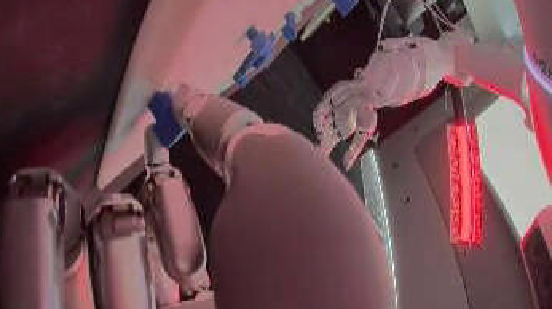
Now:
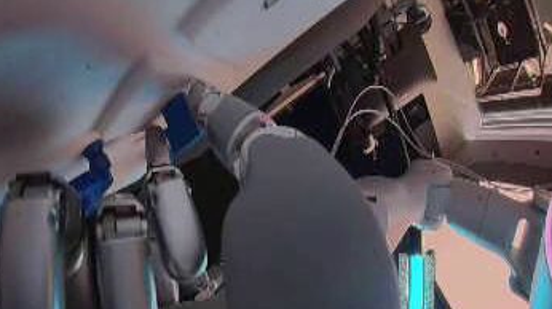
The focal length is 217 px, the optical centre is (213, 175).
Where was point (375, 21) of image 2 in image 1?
out of view
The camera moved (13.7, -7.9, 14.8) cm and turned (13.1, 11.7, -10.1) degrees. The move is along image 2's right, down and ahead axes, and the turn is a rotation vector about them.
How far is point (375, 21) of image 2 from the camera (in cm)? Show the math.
Match in image 1: out of view, so can't triangulate
Estimated depth ≈ 42.5 cm
